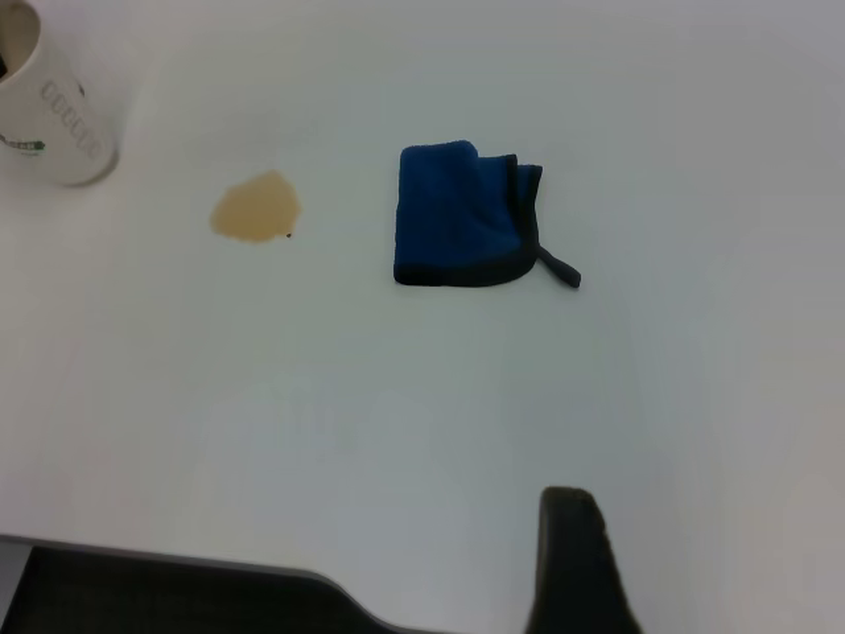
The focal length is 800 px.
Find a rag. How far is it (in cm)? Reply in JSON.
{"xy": [456, 211], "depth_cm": 59.3}
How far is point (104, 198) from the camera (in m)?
0.62
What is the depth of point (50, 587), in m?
1.26
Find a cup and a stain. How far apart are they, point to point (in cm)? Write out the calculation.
Cup: at (60, 126), depth ≈ 57.5 cm
Stain: at (256, 208), depth ≈ 61.5 cm
Difference in the image plane ≈ 14.1 cm
Depth difference = 61.5 - 57.5 = 4.0 cm
Total distance = sqrt(difference in the image plane^2 + depth difference^2) = sqrt(14.1^2 + 4.0^2) = 14.7 cm
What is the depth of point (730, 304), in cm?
55.7
